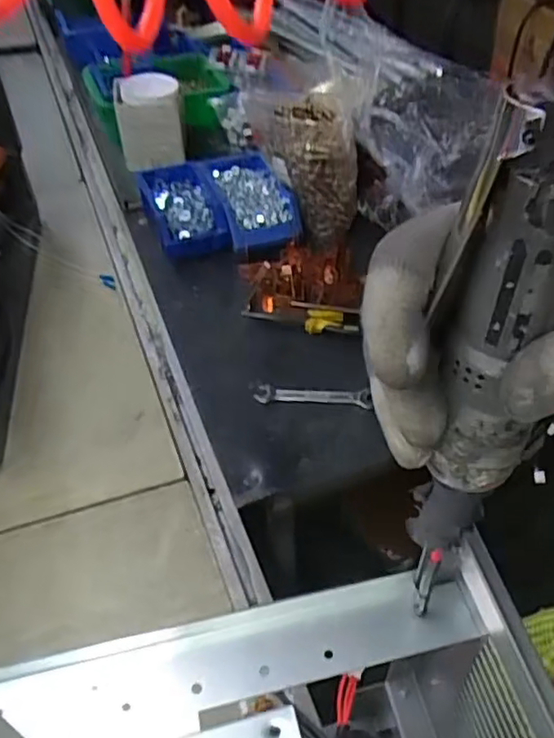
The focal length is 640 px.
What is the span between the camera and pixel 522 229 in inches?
7.19

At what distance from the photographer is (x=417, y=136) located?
1.101m

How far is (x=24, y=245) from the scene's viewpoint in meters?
1.040

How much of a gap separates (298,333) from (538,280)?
725mm

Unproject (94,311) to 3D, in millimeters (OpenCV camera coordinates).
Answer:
(-265, -80, 980)

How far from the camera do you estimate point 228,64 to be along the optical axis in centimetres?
133.2

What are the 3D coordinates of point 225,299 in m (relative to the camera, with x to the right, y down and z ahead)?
(-0.072, -0.097, 0.955)

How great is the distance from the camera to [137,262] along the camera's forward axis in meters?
1.033

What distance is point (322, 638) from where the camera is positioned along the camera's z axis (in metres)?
0.331

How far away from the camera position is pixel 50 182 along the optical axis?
123.8cm

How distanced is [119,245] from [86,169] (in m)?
0.242

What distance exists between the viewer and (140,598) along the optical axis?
61.0 centimetres

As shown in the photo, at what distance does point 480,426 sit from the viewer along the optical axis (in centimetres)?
22.4

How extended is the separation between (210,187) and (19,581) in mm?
667

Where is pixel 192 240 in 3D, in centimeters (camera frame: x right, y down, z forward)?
(-12.5, -18.8, 100.9)

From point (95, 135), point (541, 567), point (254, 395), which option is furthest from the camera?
point (95, 135)

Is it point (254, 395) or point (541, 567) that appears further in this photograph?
point (254, 395)

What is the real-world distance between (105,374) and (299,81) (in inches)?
31.40

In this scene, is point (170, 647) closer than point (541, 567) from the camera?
Yes

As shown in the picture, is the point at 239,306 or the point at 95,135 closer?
the point at 239,306

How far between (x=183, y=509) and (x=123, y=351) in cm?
30.0

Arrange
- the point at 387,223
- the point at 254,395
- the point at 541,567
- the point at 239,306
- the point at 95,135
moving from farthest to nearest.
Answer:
the point at 95,135, the point at 387,223, the point at 239,306, the point at 254,395, the point at 541,567

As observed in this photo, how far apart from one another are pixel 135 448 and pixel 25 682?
49.4 cm
